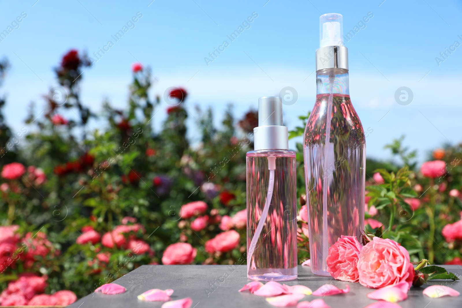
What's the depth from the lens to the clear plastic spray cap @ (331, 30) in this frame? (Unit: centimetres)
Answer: 46 cm
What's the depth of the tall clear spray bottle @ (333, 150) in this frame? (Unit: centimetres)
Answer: 45 cm
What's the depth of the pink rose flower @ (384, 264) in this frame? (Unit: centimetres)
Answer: 40 cm
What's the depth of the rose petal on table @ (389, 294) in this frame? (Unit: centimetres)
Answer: 38 cm
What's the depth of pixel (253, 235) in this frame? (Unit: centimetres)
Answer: 45 cm
